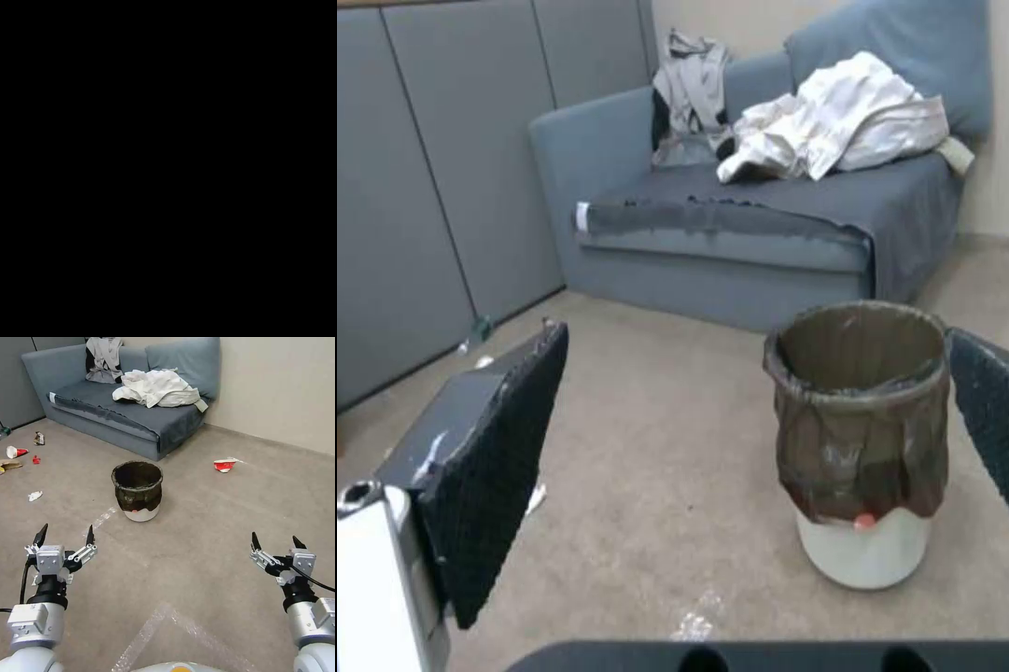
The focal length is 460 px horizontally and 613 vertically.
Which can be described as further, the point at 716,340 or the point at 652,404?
the point at 716,340

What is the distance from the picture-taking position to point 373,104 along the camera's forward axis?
1597 millimetres

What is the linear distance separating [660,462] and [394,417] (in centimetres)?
101.6

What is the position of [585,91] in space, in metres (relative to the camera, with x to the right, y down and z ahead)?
(-0.383, -0.815, 2.071)

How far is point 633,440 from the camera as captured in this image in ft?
3.464

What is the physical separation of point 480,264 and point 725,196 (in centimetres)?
108.1

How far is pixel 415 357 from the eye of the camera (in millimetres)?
1784

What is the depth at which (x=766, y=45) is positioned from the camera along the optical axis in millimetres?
1785

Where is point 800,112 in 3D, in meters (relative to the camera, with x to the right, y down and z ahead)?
(0.389, -0.507, 1.367)

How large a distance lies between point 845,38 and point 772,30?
397 millimetres

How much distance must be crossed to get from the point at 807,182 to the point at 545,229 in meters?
1.214

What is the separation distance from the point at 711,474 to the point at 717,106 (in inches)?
51.31

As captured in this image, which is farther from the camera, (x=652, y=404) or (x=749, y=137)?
(x=749, y=137)

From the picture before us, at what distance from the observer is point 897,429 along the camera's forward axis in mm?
531

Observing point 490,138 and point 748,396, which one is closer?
point 748,396

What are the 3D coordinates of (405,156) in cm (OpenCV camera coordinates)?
(-93.7, -47.0, 166.9)

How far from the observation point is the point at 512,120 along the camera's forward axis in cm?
188.8

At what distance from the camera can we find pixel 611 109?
1.923 meters

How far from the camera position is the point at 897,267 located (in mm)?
1053

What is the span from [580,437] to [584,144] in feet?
3.555

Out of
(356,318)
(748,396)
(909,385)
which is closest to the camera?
(909,385)

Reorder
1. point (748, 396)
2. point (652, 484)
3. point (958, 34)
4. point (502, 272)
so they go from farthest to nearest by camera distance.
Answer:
point (502, 272) → point (958, 34) → point (748, 396) → point (652, 484)

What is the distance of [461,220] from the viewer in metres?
1.815
